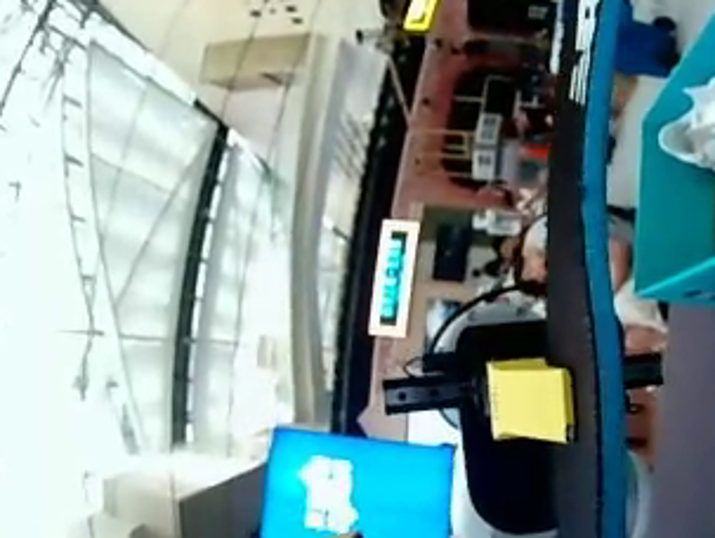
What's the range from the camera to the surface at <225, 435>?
Depth: 6.18 metres.
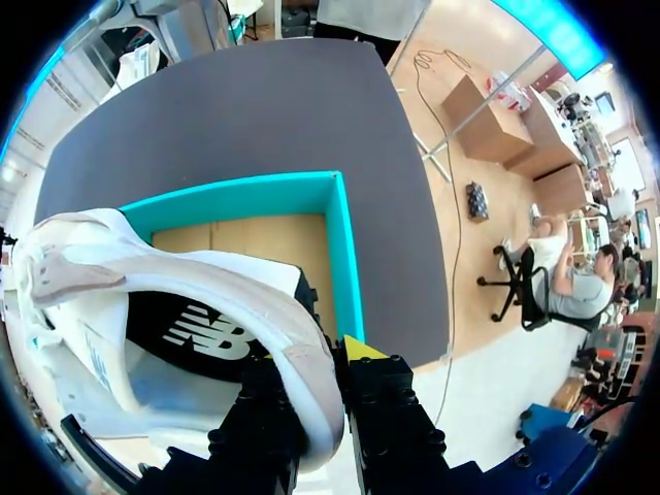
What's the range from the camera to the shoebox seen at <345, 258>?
Depth: 0.26 metres.
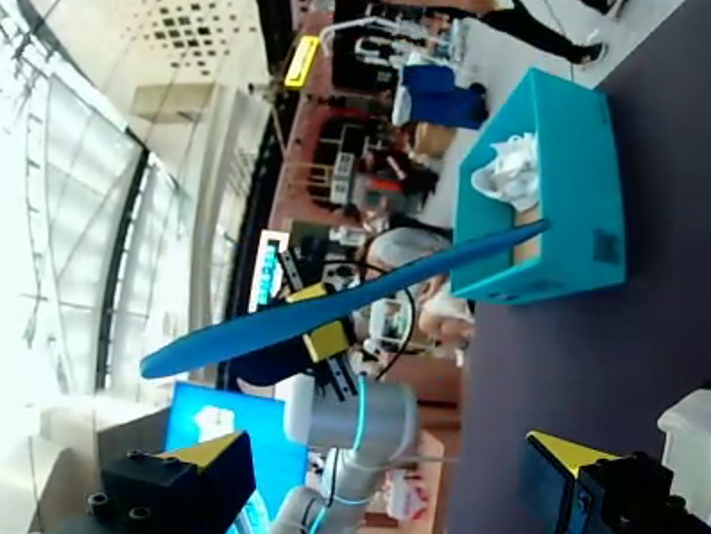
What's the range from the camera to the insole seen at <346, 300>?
Depth: 0.19 metres.
